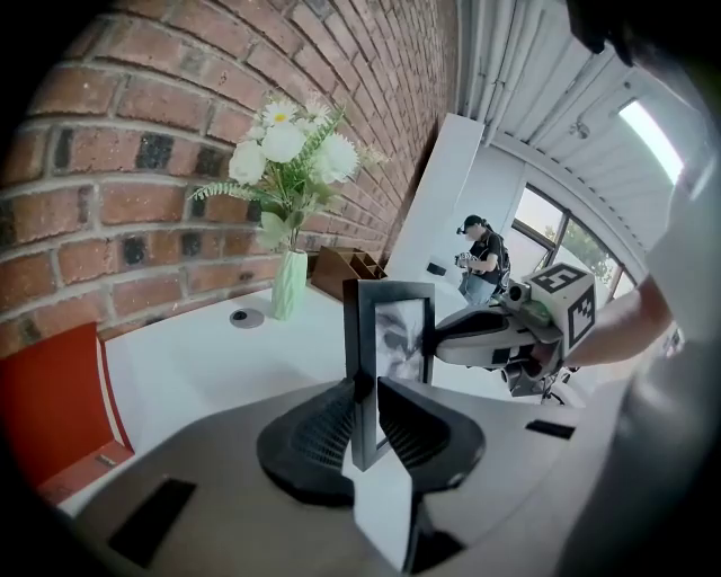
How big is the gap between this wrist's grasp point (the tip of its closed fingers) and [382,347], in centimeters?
1.7

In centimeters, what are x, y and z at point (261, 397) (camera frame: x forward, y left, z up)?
(16.0, 11.5, -12.0)

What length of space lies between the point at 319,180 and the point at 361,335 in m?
0.19

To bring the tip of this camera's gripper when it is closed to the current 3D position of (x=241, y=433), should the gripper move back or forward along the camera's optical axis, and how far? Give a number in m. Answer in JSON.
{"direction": "back", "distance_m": 0.066}

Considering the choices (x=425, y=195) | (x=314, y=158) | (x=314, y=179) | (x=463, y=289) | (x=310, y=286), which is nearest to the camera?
(x=314, y=158)

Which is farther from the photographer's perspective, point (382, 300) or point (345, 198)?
point (345, 198)

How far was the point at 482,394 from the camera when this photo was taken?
0.928 feet

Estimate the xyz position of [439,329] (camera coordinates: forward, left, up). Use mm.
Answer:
(175, -85, -41)

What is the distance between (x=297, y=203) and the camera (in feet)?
0.65

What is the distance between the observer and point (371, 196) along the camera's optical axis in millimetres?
618

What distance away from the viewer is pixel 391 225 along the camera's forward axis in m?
1.03

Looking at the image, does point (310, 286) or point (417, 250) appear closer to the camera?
point (310, 286)

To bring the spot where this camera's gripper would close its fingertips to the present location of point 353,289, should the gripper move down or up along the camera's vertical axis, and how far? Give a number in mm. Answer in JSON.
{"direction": "up", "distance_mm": 55}

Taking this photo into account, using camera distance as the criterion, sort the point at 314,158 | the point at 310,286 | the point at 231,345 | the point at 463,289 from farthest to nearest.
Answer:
the point at 463,289 → the point at 310,286 → the point at 231,345 → the point at 314,158

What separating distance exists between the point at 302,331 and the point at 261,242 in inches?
6.35

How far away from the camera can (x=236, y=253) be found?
0.26 meters

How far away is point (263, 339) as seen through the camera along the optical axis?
23.5 centimetres

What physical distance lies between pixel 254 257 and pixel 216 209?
12.0 cm

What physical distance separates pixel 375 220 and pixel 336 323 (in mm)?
599

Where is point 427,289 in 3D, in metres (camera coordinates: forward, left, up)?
(0.148, -0.058, 0.003)

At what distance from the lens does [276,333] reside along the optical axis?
0.851ft

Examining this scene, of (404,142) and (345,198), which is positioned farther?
(404,142)

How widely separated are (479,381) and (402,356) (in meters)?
0.35

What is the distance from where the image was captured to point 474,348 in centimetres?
14.2

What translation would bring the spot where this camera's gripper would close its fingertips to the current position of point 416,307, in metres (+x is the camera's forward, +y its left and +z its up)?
(0.029, -0.037, 0.041)

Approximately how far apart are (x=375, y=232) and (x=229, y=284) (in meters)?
0.72

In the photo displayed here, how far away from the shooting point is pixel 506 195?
5.386 feet
